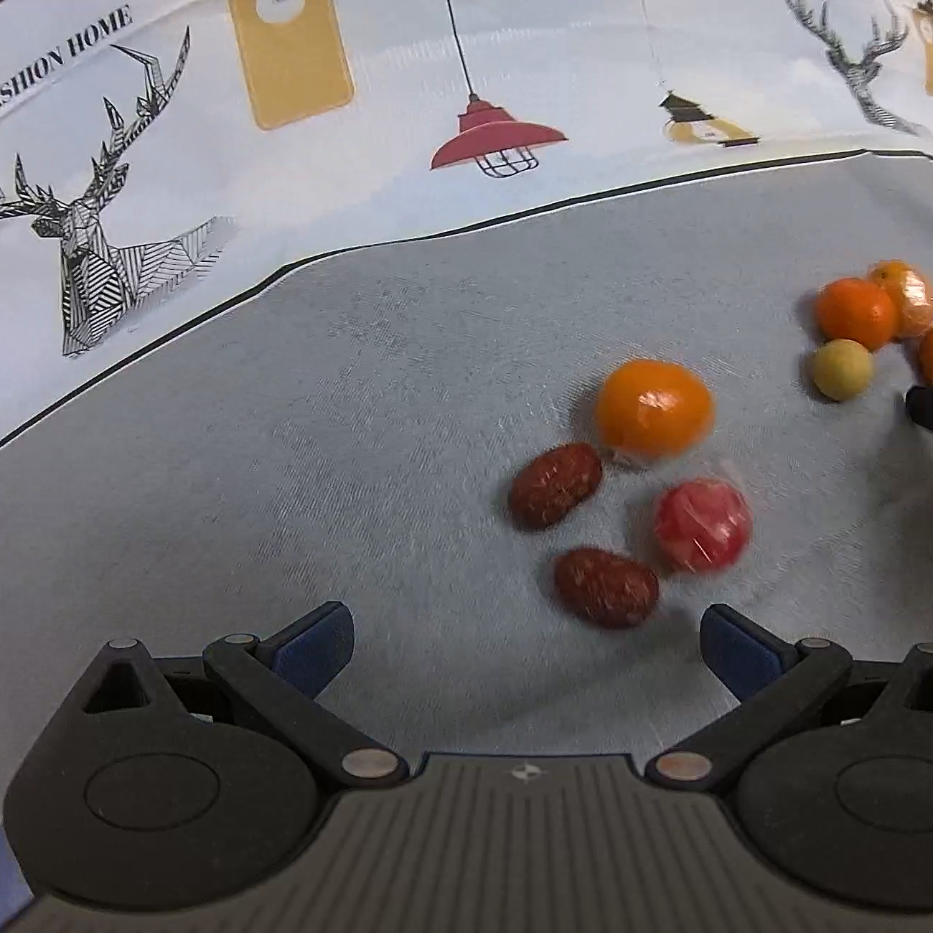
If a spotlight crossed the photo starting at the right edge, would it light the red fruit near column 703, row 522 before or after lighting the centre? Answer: before
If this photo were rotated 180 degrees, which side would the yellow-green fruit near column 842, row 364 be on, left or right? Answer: left
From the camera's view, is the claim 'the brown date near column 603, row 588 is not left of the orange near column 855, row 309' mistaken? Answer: yes
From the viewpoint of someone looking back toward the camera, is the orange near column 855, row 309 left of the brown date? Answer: yes
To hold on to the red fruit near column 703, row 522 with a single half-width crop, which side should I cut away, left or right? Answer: left
